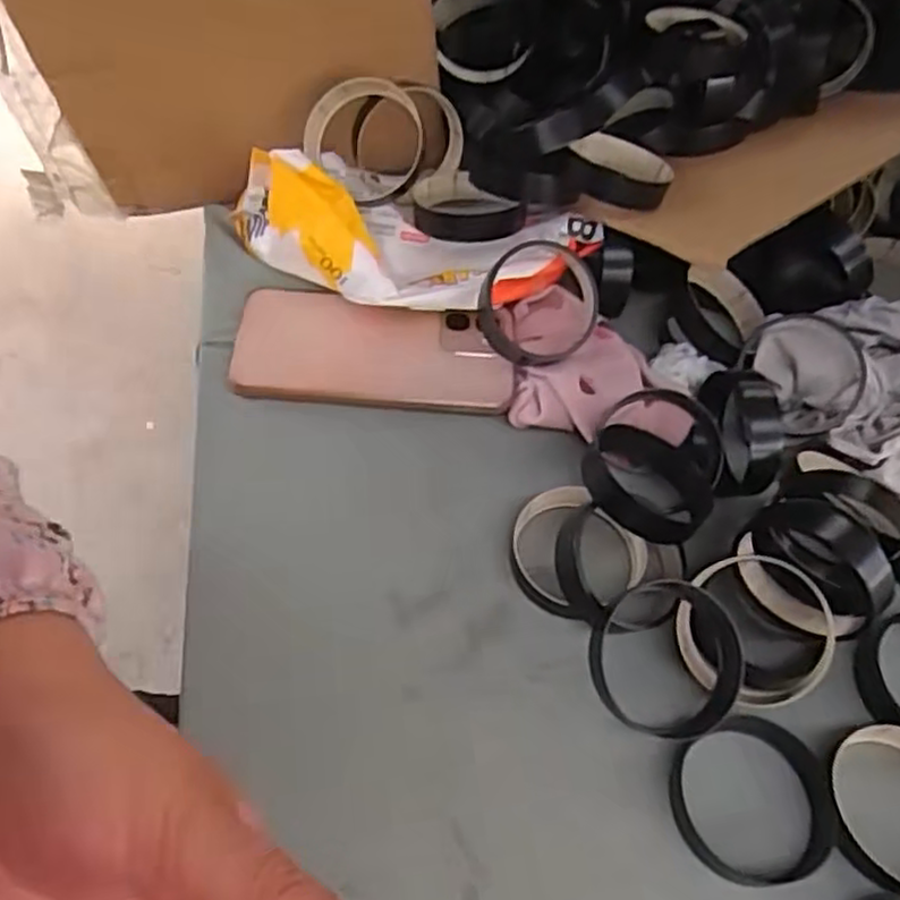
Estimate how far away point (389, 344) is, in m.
0.469
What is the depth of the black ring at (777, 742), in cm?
35.9
